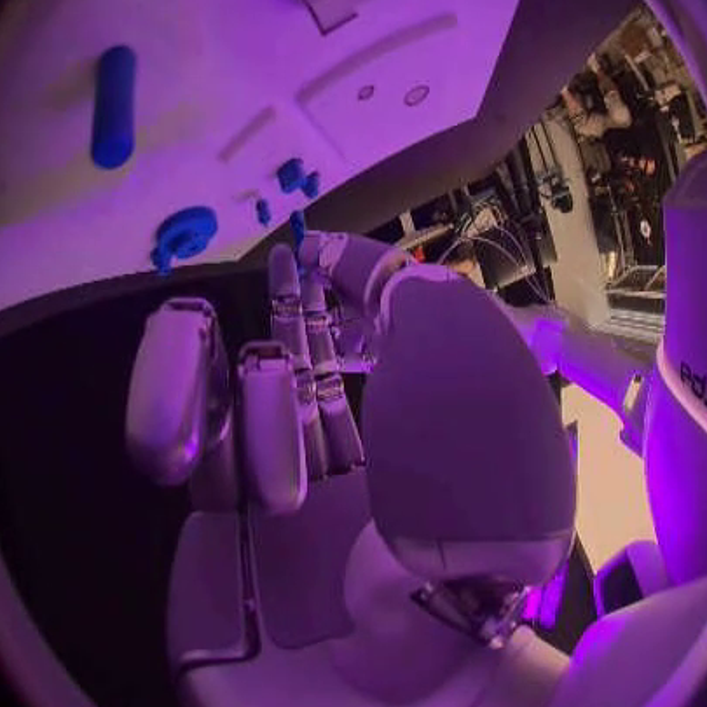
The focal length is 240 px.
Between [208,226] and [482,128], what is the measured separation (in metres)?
0.37

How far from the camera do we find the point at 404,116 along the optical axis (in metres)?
0.17

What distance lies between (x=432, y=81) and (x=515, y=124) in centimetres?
25.3

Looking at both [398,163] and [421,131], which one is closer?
[421,131]

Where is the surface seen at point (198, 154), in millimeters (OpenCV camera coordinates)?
(-108, -105, 116)

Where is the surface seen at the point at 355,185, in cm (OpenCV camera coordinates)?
(0.1, -19.0, 29.9)

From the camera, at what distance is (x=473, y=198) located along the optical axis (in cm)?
108.7

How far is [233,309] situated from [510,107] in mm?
544

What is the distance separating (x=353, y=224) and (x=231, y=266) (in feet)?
0.88

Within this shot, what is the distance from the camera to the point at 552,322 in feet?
1.26

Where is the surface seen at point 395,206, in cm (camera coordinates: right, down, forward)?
(9.6, -27.5, 49.9)

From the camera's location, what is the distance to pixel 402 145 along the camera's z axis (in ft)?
0.76

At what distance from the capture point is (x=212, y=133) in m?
0.11

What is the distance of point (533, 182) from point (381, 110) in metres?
0.59

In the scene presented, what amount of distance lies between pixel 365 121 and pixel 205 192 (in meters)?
0.15

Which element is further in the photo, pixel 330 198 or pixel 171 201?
pixel 330 198

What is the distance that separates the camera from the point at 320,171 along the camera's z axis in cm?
21.6

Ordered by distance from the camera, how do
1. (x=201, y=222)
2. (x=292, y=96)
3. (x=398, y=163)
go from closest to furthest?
(x=292, y=96) → (x=201, y=222) → (x=398, y=163)

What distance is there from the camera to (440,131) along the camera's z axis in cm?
22.6

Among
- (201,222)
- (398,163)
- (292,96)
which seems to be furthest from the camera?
(398,163)

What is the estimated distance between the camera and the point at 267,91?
0.328ft

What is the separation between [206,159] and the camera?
126mm

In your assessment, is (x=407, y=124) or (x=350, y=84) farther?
(x=407, y=124)
